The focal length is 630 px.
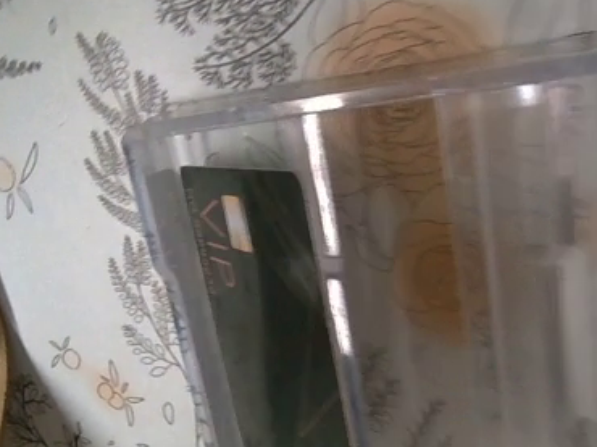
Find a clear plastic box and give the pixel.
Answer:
(552, 260)

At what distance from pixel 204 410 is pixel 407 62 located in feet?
0.34

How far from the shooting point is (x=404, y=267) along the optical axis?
14.3 cm

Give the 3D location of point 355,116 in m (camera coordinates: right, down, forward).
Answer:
(0.013, -0.023, 0.138)

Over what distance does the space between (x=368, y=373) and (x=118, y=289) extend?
0.222 ft

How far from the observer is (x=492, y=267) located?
5.44 inches

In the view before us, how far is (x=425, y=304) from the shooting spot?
0.474 feet

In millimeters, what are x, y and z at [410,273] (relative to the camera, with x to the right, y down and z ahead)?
(26, 12, 143)

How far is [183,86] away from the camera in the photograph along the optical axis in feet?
0.48

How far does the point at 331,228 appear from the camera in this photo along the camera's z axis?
0.15 m

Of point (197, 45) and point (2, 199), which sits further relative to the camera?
point (2, 199)

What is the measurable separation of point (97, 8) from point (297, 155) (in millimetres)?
57

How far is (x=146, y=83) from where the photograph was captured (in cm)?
15.0

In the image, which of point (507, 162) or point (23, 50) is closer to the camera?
point (507, 162)

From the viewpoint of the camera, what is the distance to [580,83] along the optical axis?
12.4 centimetres

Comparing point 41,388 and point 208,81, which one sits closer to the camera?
point 208,81

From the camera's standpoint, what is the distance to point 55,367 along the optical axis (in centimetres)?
17.8

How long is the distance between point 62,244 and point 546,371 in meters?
0.12
